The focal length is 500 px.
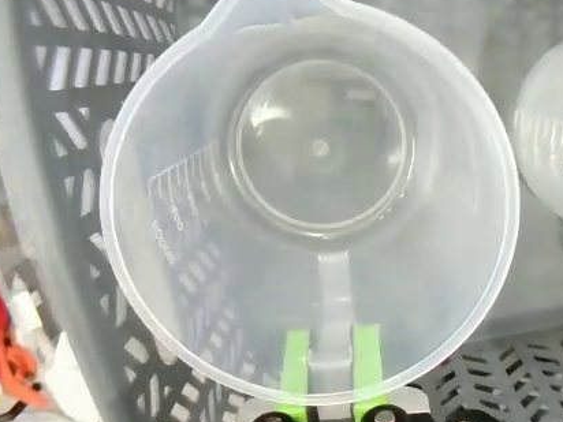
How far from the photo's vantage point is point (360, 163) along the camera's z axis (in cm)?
20.0

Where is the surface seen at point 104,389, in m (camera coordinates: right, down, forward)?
(-0.048, 0.048, 0.123)

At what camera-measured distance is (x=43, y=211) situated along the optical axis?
0.112 metres

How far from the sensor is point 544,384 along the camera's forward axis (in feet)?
0.642

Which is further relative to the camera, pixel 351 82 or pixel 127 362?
pixel 351 82

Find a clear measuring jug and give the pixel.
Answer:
(309, 164)

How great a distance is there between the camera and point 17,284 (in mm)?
1193

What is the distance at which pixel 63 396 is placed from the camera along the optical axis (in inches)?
50.99

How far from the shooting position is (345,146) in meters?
0.199

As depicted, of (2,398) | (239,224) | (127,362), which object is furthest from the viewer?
(2,398)

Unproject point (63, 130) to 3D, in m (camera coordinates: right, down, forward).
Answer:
(-0.056, -0.021, 0.119)

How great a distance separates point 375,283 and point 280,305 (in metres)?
0.032

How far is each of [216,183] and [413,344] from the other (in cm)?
9.3

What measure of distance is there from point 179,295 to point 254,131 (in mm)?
91

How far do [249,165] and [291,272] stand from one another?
0.165ft

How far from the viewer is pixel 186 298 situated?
0.128 meters

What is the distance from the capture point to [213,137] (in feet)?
0.576

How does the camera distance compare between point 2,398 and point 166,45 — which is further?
point 2,398
